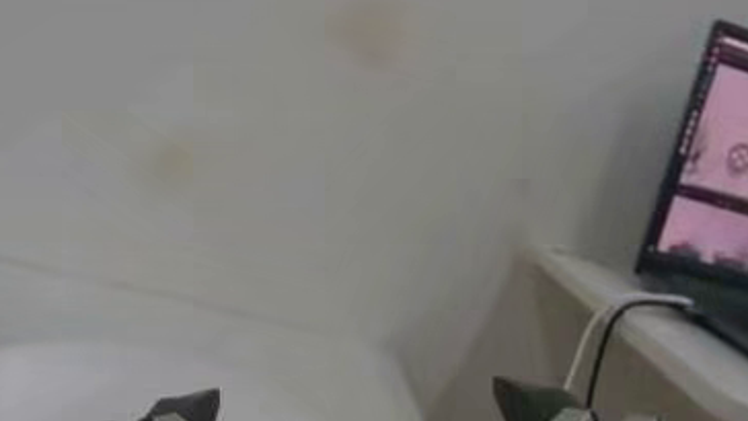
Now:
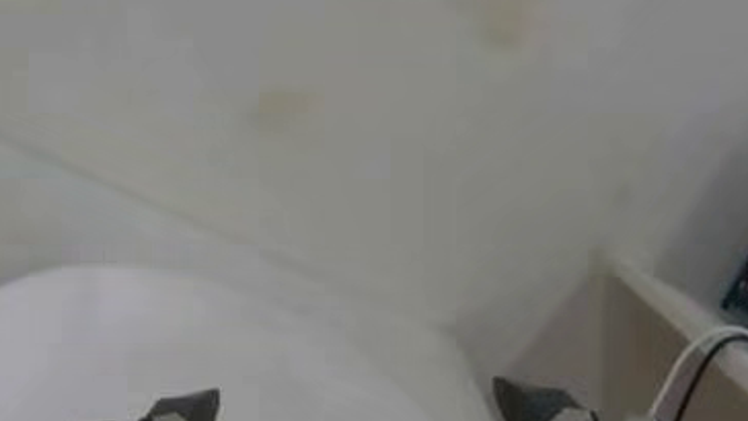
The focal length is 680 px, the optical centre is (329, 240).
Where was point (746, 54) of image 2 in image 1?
[613, 28]
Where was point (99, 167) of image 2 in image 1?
[18, 252]
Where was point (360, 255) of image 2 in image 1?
[286, 288]
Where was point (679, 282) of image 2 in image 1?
[601, 256]
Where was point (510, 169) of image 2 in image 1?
[412, 179]
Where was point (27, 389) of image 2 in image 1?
out of view
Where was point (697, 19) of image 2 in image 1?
[557, 5]
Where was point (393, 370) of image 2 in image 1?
[321, 396]
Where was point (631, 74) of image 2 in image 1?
[507, 68]
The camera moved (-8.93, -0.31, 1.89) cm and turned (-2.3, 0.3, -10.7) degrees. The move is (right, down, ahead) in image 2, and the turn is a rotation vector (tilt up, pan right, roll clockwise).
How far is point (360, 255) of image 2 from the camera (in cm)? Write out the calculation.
In image 1: (286, 288)
Lens distortion: small
Without the rotation = (286, 288) rotated by (2.3, -0.3, 10.7) degrees = (277, 252)
Disparity in x = 277 - 360 = -83 px
Pixels from centre = 277 - 329 = -52 px
Depth = (focal length · move right - pixels from centre · move ahead) / disparity = (680 · (-8.93) - (-52) · 1.89) / (-83) = (-6072.4 - (-98.28)) / (-83) = -5974.12 / (-83) = 72.0 cm
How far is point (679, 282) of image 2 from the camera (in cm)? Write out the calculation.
In image 1: (601, 256)
Lens distortion: small
Without the rotation = (601, 256) rotated by (2.3, -0.3, 10.7) degrees = (591, 279)
Disparity in x = 591 - 679 = -88 px
Pixels from centre = 591 - 329 = 262 px
Depth = (focal length · move right - pixels from centre · move ahead) / disparity = (680 · (-8.93) - 262 · 1.89) / (-88) = (-6072.4 - 495.18) / (-88) = -6567.58 / (-88) = 74.6 cm
